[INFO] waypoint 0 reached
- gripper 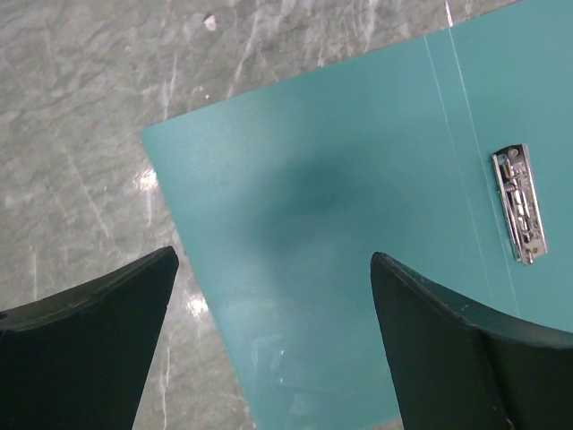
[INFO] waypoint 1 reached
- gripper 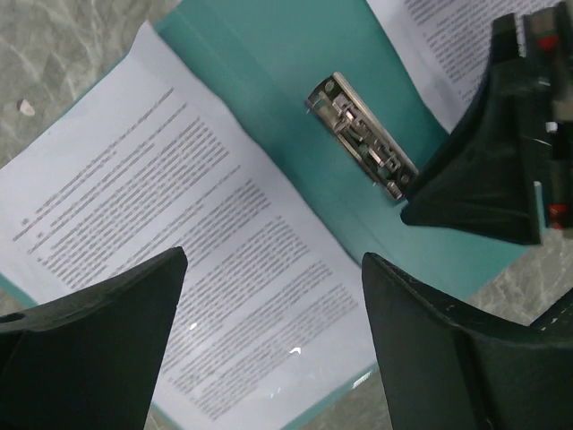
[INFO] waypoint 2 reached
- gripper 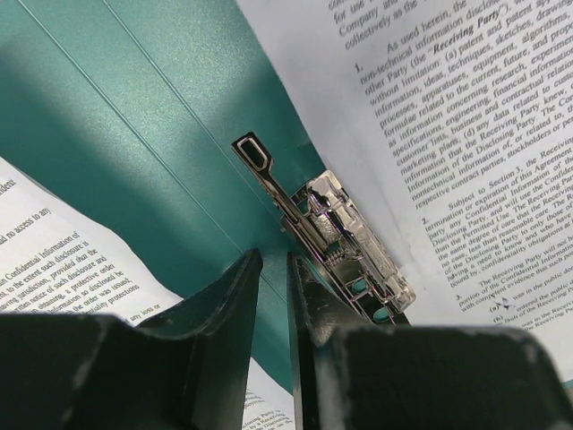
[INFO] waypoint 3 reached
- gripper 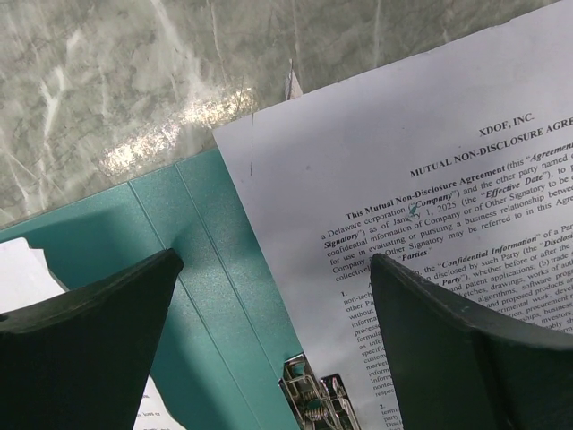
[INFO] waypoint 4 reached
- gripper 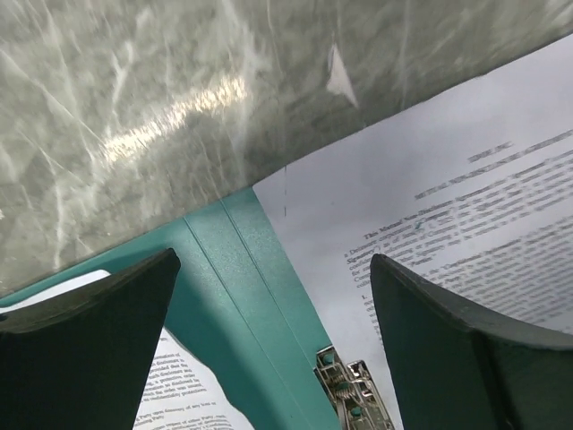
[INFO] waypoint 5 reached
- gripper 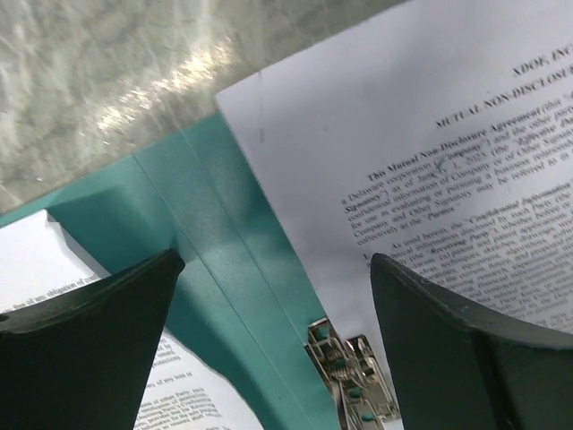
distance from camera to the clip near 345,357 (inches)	6.9
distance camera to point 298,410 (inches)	7.7
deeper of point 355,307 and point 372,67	point 355,307
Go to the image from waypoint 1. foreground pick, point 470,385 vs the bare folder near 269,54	point 470,385
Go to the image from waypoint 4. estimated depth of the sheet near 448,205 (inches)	6.7
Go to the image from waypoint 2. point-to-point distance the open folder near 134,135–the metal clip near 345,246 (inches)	3.7
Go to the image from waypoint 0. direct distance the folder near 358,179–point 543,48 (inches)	7.2
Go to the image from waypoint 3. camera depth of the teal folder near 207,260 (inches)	6.0
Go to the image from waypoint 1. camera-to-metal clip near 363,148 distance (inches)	10.9
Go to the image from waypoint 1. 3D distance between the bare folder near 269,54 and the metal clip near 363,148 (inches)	3.9
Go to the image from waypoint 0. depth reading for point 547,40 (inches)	11.0
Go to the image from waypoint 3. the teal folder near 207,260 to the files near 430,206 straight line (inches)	3.8
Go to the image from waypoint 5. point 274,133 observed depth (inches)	5.1
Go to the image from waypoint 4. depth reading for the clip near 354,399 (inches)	8.5
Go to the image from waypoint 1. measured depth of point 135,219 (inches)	10.4
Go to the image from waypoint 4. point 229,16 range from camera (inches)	5.6
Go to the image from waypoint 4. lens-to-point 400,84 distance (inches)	6.0
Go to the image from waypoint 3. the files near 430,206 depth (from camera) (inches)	5.6
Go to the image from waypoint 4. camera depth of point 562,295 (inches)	7.6
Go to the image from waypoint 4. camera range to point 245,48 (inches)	5.7
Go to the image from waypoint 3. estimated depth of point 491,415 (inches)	2.6
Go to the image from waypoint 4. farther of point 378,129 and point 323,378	point 323,378
